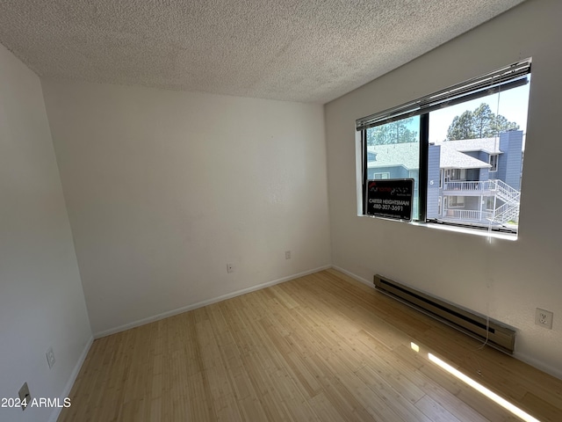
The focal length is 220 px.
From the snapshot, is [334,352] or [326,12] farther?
[334,352]

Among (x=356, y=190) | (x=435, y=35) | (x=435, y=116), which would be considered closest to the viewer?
(x=435, y=35)

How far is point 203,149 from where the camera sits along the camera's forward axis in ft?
8.12

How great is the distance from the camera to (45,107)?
187cm

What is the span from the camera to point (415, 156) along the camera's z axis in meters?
2.24

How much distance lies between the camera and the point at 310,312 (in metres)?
2.37

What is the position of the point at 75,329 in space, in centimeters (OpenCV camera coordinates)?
(-171, 98, 184)

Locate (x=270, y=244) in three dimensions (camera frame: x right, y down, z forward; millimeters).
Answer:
(-137, 458, 2990)

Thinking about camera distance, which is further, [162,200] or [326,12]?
[162,200]

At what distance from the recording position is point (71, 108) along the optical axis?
195 centimetres

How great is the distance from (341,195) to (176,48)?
95.0 inches

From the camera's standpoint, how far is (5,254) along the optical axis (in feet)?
3.91

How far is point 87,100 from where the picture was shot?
6.54ft

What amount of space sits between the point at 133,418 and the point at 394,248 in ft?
8.52

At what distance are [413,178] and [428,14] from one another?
1326 mm

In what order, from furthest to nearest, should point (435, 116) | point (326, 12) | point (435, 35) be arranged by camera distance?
point (435, 116), point (435, 35), point (326, 12)

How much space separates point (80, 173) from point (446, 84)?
3.28 metres

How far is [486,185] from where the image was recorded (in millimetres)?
1764

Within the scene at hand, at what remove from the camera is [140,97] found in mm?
2180

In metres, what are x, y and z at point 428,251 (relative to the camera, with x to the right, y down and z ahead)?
(1.42, 0.39, 2.13)

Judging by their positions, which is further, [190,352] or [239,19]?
[190,352]

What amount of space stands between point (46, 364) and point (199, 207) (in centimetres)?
161

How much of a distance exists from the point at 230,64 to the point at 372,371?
2.67 meters
